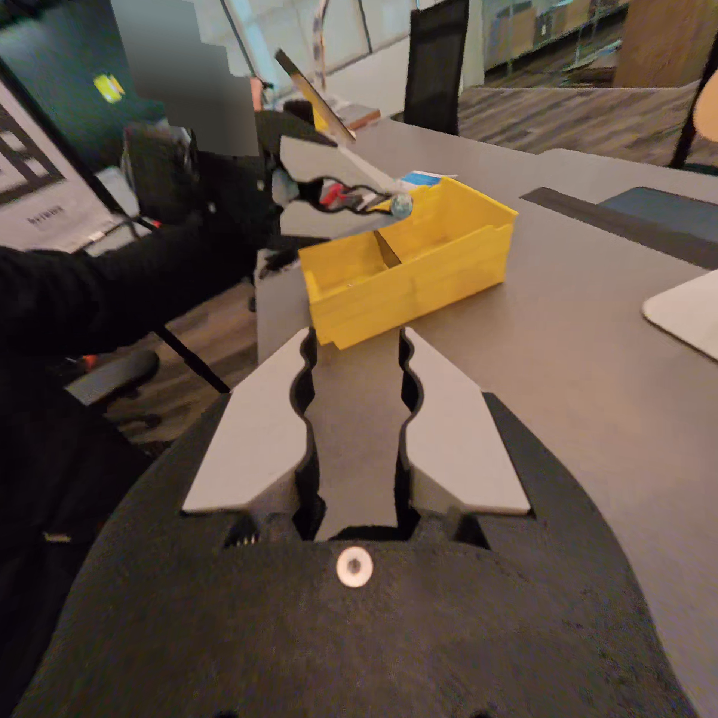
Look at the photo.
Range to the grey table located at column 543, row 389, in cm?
31.9 centimetres
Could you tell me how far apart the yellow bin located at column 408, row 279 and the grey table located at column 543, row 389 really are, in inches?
8.0 inches
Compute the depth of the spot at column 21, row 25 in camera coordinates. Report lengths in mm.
2261 millimetres
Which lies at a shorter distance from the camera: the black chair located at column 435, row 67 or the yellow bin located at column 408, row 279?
the yellow bin
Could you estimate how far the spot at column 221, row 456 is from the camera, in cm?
7.2 centimetres
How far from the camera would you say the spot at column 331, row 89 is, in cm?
401.2 centimetres
